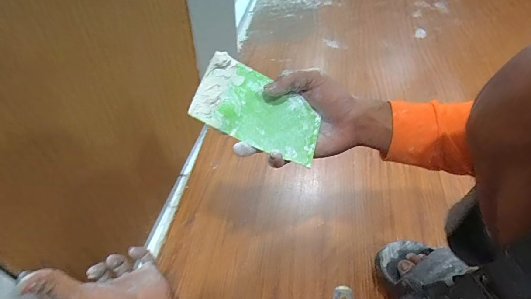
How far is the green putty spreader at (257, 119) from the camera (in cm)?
36.3
